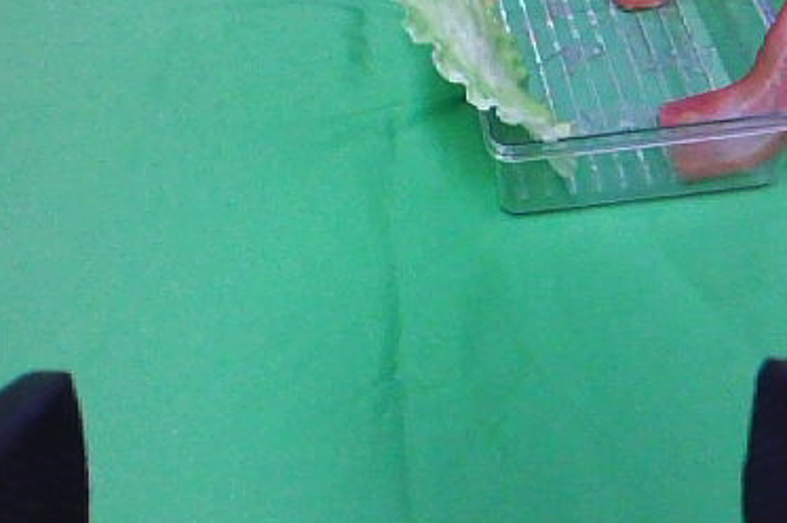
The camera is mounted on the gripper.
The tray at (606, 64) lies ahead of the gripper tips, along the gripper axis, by 38.5 cm.
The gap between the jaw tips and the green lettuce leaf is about 31.9 cm.
